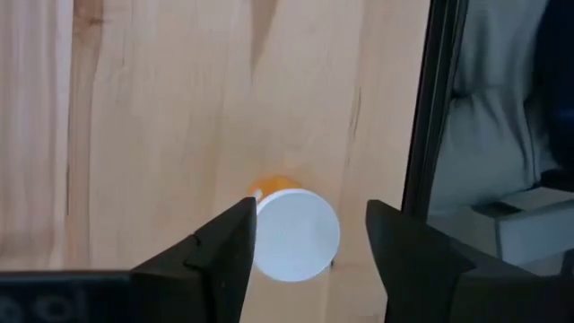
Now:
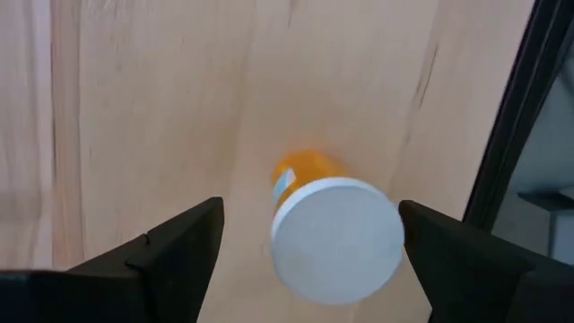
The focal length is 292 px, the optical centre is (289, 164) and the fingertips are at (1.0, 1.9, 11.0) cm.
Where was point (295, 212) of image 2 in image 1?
[262, 215]
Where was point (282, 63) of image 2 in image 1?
[248, 111]
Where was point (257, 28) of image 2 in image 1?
[228, 88]
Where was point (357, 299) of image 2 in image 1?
[310, 276]
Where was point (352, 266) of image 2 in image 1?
[305, 252]
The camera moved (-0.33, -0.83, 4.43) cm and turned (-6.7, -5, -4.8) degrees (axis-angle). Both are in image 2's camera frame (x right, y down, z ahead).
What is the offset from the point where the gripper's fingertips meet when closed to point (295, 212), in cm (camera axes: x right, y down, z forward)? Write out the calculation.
Match in image 1: (262, 215)
Lens distortion: small
Without the rotation = (262, 215) rotated by (6.7, 5, 4.8) degrees = (285, 179)
Disparity in y = 179 - 212 = -33 px
Pixels from centre = 179 - 164 = 15 px
Depth = (focal length · move down - pixels from centre · move ahead) / disparity = (292 · (-0.83) - 15 · 4.43) / (-33) = (-242.36 - 66.45) / (-33) = -308.81 / (-33) = 9.4 cm
Right of the camera = (x - centre x) · depth / focal length = (295 - 289) · 9.4 / 292 = 0.2 cm
Down from the camera = (y - centre y) · depth / focal length = (212 - 164) · 9.4 / 292 = 1.5 cm
From the fingertips = (right, down, depth) - fingertips = (0.2, 1.5, 9.4) - (1.0, 1.9, 11.0) = (-0.8, -0.4, -1.6) cm
Between the fingers? yes
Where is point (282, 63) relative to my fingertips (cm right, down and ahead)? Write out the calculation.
Match in image 1: (248, 111)
Lens distortion: small, but the parallax is too slight for a reliable depth
Depth by eye ≈ 14.2 cm
Right of the camera = (x - centre x) · depth / focal length = (282 - 289) · 14.2 / 292 = -0.3 cm
Down from the camera = (y - centre y) · depth / focal length = (63 - 164) · 14.2 / 292 = -4.9 cm
From the fingertips = (right, down, depth) - fingertips = (-0.3, -4.9, 14.2) - (1.0, 1.9, 11.0) = (-1.3, -6.8, 3.2) cm
Between the fingers? no
